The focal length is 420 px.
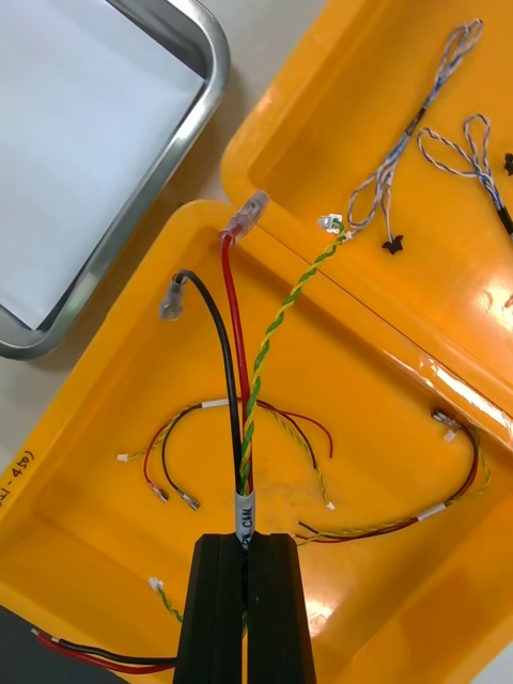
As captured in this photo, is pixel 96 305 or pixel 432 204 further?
pixel 96 305

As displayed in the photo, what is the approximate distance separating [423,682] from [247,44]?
46.5 centimetres

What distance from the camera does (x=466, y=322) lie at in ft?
1.00

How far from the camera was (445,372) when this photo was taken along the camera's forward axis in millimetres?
248

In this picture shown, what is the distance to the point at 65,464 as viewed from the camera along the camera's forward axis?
337mm

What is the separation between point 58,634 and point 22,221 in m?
0.29

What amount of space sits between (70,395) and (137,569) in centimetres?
18.7

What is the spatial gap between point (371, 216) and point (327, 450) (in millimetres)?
177

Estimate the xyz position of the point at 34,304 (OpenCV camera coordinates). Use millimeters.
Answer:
(-158, -28, 311)

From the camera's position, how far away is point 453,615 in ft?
1.03

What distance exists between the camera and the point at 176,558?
1.152 ft

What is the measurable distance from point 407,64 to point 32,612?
447mm

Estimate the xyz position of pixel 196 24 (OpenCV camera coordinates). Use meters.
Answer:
(-0.030, -0.187, 0.246)

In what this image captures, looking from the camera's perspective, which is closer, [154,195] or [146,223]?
[154,195]

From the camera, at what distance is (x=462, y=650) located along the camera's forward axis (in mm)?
295

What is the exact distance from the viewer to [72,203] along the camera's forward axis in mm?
296

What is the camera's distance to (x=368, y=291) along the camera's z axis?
24.1 centimetres

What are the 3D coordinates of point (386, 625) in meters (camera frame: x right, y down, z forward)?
(0.120, 0.246, 0.360)

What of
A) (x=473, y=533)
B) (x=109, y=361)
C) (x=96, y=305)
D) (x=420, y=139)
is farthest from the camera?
(x=473, y=533)

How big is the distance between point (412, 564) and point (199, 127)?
37.1cm

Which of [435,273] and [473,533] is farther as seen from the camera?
[473,533]

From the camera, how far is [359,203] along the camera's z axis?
0.952ft

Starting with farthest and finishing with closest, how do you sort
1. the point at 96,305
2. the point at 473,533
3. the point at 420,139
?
the point at 473,533 > the point at 96,305 > the point at 420,139
